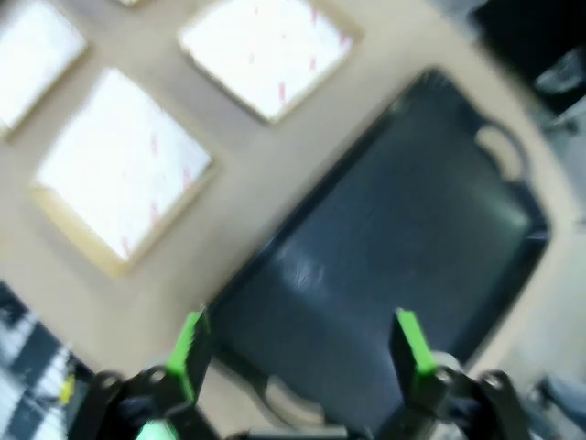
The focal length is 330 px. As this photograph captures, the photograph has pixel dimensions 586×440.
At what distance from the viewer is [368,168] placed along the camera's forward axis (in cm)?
32.0

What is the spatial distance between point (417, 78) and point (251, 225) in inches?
9.70

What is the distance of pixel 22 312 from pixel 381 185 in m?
0.41

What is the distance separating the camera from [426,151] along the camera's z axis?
1.092 ft

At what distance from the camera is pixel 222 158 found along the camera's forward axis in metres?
0.30

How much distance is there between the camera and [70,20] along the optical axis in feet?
0.84

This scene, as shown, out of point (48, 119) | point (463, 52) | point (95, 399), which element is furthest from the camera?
point (463, 52)

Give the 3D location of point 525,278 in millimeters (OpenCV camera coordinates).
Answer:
(296, 64, 350)

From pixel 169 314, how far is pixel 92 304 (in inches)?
3.20

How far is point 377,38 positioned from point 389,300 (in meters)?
0.29

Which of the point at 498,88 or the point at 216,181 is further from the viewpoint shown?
the point at 498,88

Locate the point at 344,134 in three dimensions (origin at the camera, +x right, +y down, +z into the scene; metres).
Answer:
(0.050, -0.093, 0.318)

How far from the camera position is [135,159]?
0.28 meters

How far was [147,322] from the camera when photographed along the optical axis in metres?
0.29

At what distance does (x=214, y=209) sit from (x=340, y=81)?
0.18 metres

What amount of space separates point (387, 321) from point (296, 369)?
0.11 meters

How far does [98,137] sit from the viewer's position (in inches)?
10.75

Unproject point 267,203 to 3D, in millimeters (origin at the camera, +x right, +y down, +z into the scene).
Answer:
(-24, -23, 307)

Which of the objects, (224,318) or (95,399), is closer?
(95,399)

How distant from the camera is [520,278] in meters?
0.35

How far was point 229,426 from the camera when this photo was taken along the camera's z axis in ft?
1.02

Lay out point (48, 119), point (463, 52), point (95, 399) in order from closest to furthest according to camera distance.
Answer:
point (95, 399)
point (48, 119)
point (463, 52)

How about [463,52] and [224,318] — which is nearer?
[224,318]
